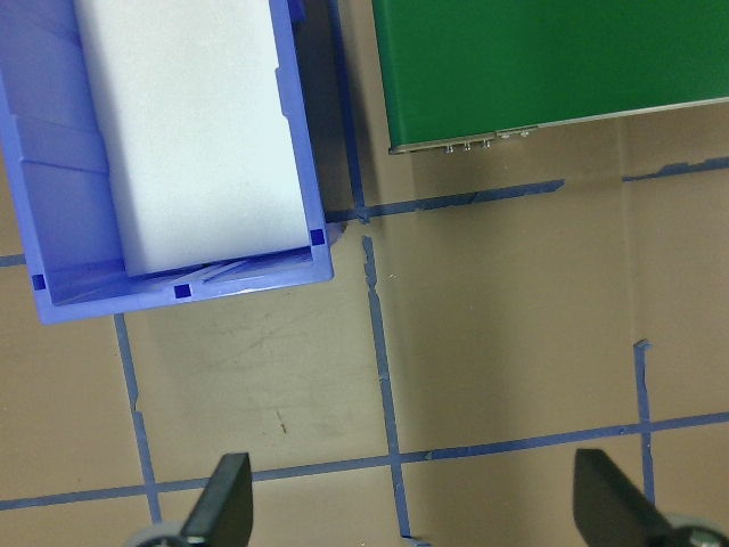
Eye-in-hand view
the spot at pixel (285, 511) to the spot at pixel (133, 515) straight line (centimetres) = 15.1
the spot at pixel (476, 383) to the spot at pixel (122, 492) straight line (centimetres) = 36.1
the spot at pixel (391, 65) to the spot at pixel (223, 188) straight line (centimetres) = 17.2
